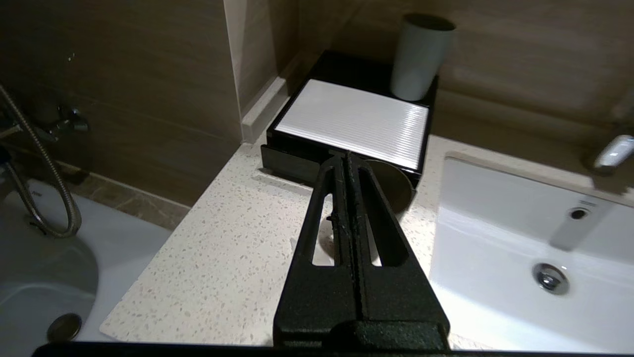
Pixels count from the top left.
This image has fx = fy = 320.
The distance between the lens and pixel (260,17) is 436 millimetres.
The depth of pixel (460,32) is 507 millimetres.
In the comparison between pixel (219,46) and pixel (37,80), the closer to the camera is pixel (219,46).
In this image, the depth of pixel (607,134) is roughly 525 millimetres.
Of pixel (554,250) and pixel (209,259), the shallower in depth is pixel (209,259).
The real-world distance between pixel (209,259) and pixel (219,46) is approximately 254 millimetres.
